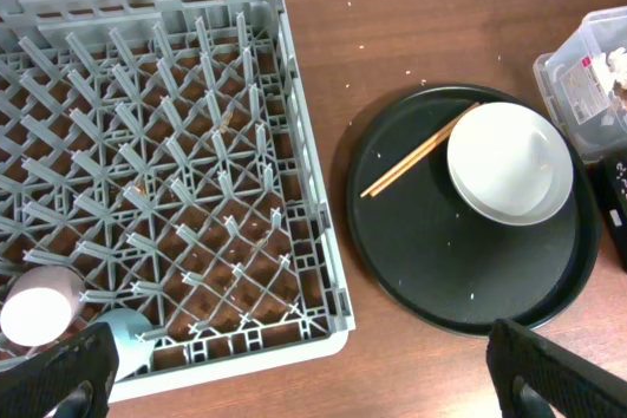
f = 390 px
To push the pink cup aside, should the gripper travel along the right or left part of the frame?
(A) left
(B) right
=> (A) left
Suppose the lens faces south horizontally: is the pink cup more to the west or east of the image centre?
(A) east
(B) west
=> (A) east
